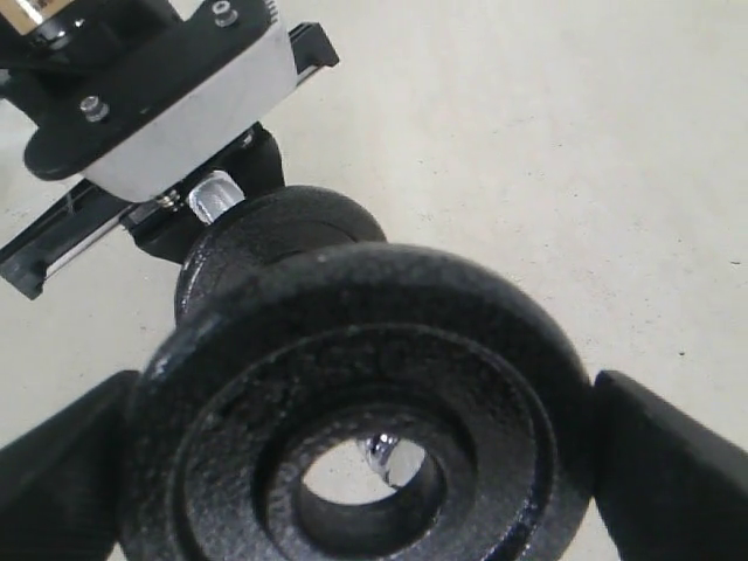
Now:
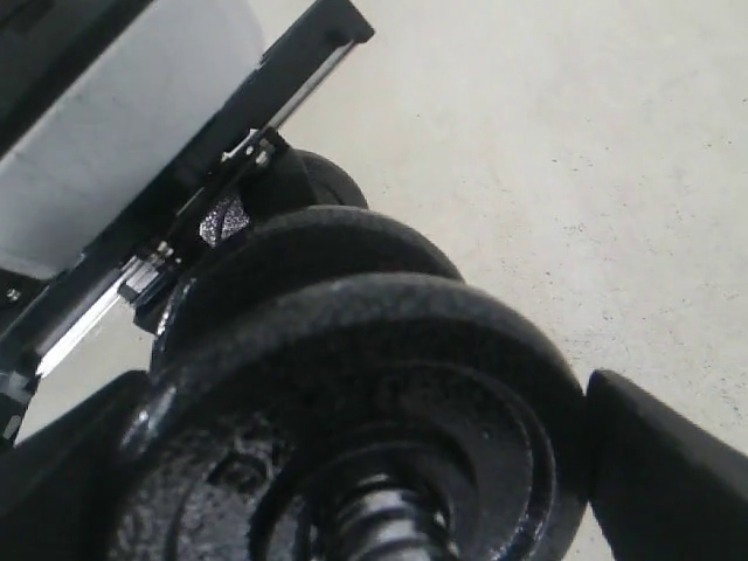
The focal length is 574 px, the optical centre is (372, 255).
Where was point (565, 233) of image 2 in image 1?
[418, 219]
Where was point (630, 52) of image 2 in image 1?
[492, 88]
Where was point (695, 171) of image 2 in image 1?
[515, 190]
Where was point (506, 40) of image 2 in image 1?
[403, 52]
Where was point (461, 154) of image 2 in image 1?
[350, 140]
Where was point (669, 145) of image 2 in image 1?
[502, 168]
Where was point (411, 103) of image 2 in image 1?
[315, 86]
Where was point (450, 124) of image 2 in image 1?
[345, 112]
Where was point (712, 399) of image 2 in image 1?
hidden
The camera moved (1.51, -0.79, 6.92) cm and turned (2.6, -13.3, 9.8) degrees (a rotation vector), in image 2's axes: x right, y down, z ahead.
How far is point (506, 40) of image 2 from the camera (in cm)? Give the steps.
Same point in image 1: (403, 52)
Lens distortion: small
Without the rotation = (403, 52) rotated by (-2.6, 13.3, -9.8) degrees = (504, 61)
Disparity in y = 61 - 40 = 21 px
Pixels from centre = 61 - 255 = -194 px
Depth = (focal length * move down - pixels from centre * move ahead) / disparity = (574 * (-0.79) - (-194) * 6.92) / 21 = (-453.46 - (-1342.48)) / 21 = 889.02 / 21 = 42.3 cm
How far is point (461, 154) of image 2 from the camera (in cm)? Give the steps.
Same point in image 1: (350, 140)
Lens distortion: small
Without the rotation = (350, 140) rotated by (-2.6, 13.3, -9.8) degrees = (466, 159)
Disparity in x = 466 - 461 = 5 px, too small to triangulate
Depth by eye ≈ 36.5 cm
